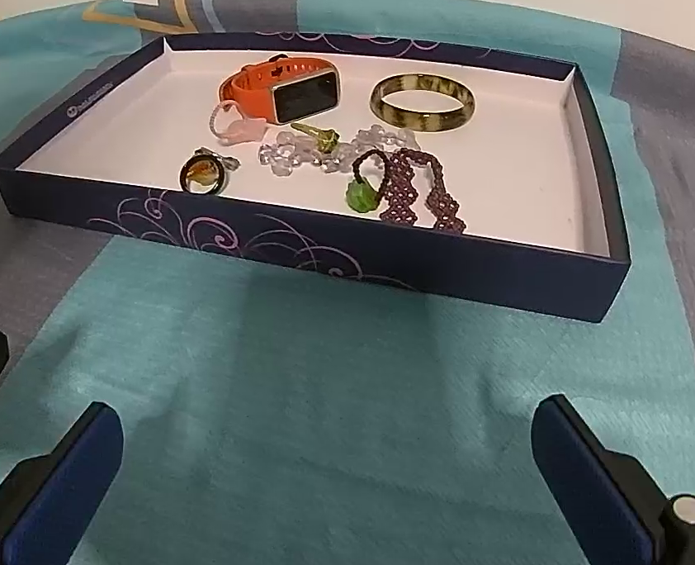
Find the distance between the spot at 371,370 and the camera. 6.5 in or so.
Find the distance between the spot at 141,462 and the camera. 5.6 in or so.
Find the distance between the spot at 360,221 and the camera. 6.7 in or so.
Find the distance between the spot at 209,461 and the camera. 5.6 in or so.
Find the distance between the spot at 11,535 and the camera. 2.3 in or so.
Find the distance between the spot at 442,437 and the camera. 5.8 in or so.
